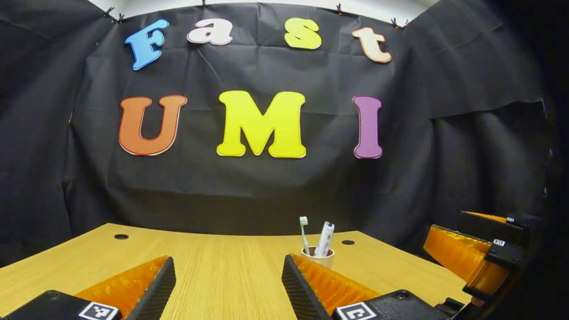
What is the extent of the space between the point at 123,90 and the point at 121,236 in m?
0.58

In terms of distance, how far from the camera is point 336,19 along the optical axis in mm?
749

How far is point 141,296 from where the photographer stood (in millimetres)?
69

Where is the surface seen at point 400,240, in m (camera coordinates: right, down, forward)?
(0.481, 0.339, 0.738)

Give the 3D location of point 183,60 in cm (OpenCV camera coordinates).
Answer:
(-34.1, -42.1, 66.5)

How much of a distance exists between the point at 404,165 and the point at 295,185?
0.43 metres

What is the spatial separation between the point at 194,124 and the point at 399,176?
747mm

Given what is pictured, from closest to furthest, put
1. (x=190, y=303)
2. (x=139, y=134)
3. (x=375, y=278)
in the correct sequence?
(x=190, y=303)
(x=375, y=278)
(x=139, y=134)

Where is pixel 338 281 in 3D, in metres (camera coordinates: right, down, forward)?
(0.033, 0.071, 0.099)

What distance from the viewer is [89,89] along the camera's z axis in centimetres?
54.2

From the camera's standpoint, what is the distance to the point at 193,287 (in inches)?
12.60

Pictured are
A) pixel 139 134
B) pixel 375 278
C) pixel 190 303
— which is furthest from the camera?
pixel 139 134

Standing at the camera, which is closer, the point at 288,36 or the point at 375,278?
the point at 375,278

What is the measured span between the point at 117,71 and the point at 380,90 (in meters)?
0.98

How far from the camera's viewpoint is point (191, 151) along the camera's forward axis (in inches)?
25.21

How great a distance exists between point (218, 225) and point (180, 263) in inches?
9.31

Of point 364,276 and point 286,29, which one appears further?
point 286,29

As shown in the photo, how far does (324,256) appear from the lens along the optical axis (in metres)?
0.39

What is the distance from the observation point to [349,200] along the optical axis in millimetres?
726

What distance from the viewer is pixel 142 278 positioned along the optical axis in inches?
3.45

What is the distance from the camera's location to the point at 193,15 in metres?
0.68

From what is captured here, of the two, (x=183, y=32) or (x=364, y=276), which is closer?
(x=364, y=276)

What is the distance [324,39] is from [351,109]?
0.33m
